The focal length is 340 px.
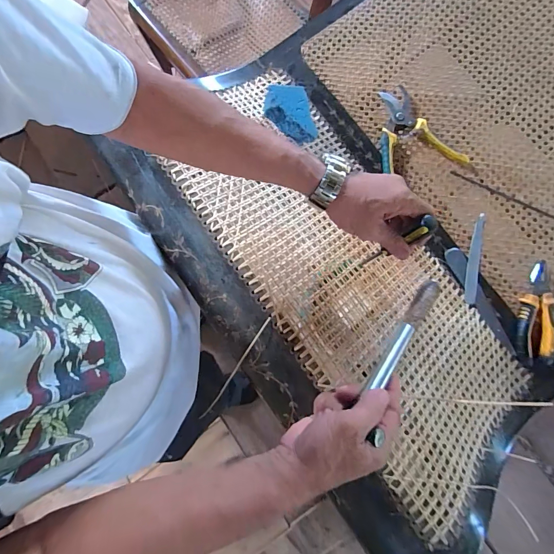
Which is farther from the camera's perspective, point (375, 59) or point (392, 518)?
point (375, 59)

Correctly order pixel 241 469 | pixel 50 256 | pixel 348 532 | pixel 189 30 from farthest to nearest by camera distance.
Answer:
pixel 348 532 → pixel 189 30 → pixel 241 469 → pixel 50 256

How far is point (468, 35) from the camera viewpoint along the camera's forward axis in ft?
1.897

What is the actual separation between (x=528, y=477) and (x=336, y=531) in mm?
669

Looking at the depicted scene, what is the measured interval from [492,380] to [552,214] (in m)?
0.287

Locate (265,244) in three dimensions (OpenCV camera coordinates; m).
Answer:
(-0.017, -0.049, 0.468)

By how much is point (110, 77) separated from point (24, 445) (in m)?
0.280

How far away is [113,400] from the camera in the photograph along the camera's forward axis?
289mm

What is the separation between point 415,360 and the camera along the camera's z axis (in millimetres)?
504

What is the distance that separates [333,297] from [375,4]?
1.772 ft

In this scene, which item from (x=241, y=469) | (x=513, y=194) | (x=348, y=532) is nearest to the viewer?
(x=241, y=469)

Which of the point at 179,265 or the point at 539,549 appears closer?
the point at 179,265

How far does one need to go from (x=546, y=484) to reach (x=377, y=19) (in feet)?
5.131

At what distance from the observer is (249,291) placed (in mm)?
444

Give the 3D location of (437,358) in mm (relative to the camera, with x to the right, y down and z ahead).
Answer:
(233, 116, 523)

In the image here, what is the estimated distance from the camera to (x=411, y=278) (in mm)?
550

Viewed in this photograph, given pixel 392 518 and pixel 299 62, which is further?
pixel 299 62

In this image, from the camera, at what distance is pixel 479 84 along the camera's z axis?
0.580 m

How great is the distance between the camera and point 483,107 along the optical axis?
0.579 metres

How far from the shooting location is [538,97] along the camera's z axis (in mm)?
576

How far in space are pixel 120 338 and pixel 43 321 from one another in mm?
68

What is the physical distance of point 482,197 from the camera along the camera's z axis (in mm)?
575

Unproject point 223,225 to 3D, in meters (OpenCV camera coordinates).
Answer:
(-0.074, -0.073, 0.450)
